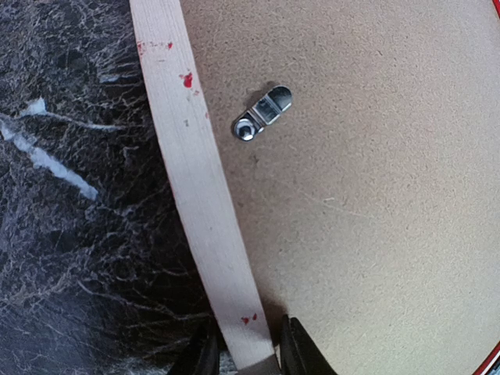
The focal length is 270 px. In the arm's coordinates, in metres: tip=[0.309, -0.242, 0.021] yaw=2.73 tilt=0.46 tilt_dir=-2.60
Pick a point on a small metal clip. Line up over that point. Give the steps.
Small metal clip: pixel (268, 109)
Where the gripper would land: (249, 330)
Offset right in the image ≈ 0.007 m
Offset up in the image ≈ 0.081 m
Image right, in the arm's axes = (cos(yaw), sin(yaw)) = (cos(2.73), sin(2.73)) = (-0.916, 0.400)
Image up, in the arm's axes = (-sin(yaw), cos(yaw)) = (-0.400, -0.916)
Move = offset right × image right + offset up × image up = 0.007 × (-0.916, 0.400) + 0.081 × (-0.400, -0.916) = (-0.039, -0.071) m
Goal = tip + move = (0.309, -0.242) + (-0.039, -0.071) = (0.270, -0.313) m
Length of the move = √((-0.039)² + (-0.071)²) = 0.081 m
Lined up already (within 0.02 m)? 0.081 ≥ 0.02, so no
